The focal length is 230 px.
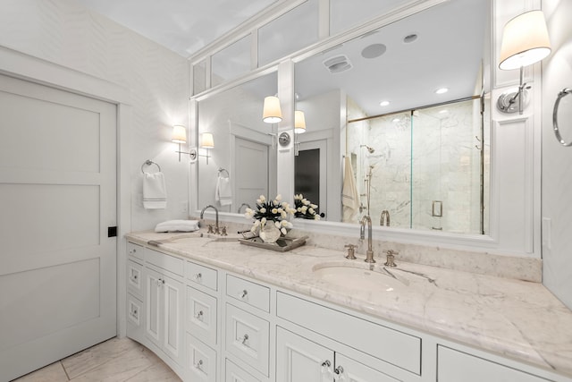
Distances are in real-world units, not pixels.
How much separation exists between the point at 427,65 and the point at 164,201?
2.45 m

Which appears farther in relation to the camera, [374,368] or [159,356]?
[159,356]

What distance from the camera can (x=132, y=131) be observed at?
2.26m

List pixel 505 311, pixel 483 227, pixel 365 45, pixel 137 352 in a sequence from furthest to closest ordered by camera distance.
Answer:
pixel 137 352 → pixel 365 45 → pixel 483 227 → pixel 505 311

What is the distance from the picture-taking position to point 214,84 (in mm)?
2512

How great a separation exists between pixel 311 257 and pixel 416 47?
1.37 m

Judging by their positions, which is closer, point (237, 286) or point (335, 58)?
point (237, 286)

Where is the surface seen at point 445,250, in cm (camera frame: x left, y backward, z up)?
(-84, -123, -31)

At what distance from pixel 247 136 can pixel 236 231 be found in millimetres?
908

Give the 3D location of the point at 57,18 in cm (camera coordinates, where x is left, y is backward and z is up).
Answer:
(175, -179, 132)

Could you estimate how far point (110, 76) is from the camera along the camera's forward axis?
2.10m

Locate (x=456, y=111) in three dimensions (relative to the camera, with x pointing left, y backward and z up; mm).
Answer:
(-903, -1239, 422)

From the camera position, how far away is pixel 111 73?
2104mm

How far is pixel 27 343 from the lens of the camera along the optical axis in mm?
1712

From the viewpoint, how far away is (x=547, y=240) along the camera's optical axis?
970 mm

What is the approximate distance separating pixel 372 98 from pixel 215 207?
69.8 inches

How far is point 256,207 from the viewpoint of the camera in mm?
2039

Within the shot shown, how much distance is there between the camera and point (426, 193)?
51.4 inches

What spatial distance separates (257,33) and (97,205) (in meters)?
2.08

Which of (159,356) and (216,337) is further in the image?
(159,356)

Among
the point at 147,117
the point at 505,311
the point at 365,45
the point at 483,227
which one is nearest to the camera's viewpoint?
the point at 505,311

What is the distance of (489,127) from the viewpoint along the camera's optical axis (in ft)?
3.81

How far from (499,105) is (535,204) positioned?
49 cm
